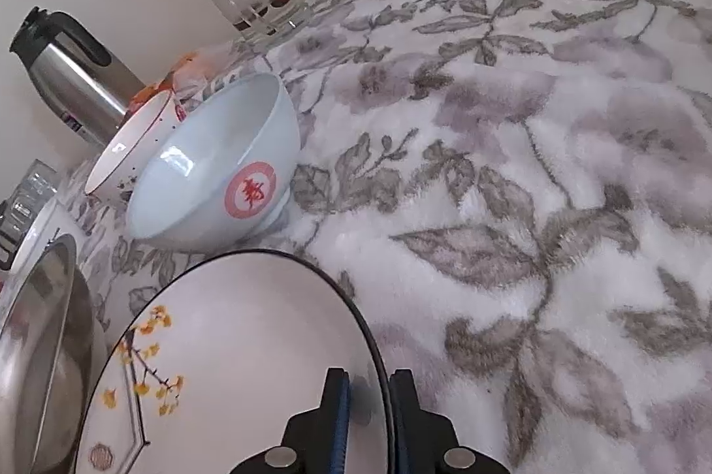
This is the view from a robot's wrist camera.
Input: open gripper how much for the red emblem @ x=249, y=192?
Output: 0.027 metres
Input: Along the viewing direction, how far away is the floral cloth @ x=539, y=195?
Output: 0.140 metres
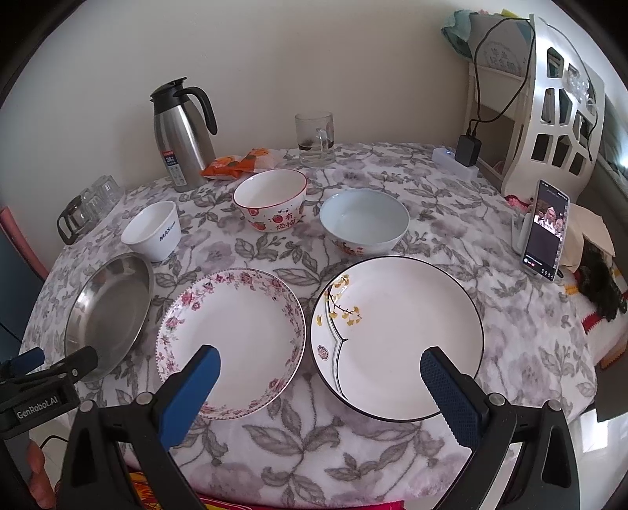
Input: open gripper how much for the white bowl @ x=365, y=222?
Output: 0.113 metres
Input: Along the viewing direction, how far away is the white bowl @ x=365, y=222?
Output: 0.331 metres
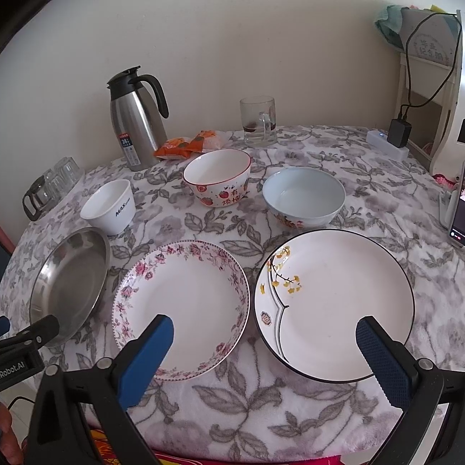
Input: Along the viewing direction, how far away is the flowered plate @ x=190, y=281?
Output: 0.276 metres
